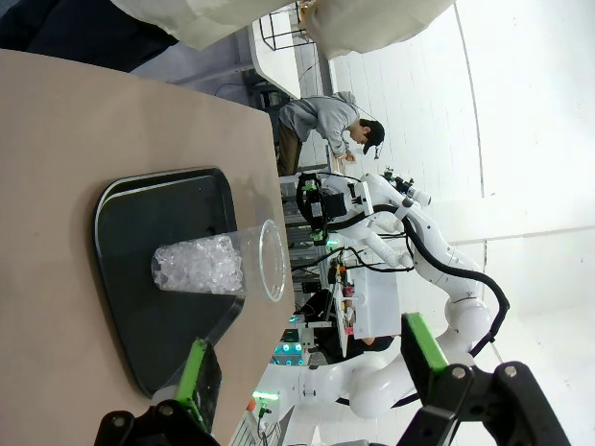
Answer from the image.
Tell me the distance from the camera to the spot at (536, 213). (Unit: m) I'd say 3.30m.
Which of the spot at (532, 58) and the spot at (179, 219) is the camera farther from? I'd go with the spot at (532, 58).
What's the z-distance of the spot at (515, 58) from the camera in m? The depth is 3.05m.
